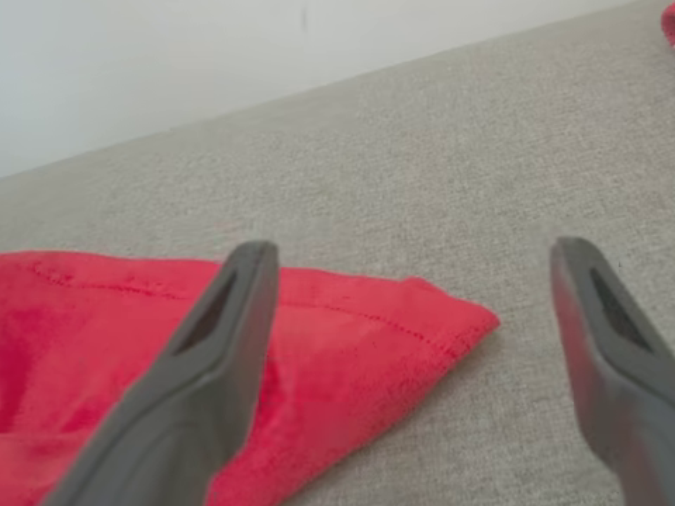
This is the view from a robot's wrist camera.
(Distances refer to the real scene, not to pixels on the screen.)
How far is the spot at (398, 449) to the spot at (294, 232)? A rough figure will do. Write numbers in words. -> One hundred twelve millimetres
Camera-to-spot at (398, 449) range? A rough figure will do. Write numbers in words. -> One hundred eighty-eight millimetres
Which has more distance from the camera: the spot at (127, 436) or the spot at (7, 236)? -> The spot at (7, 236)
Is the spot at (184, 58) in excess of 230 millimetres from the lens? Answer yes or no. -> Yes
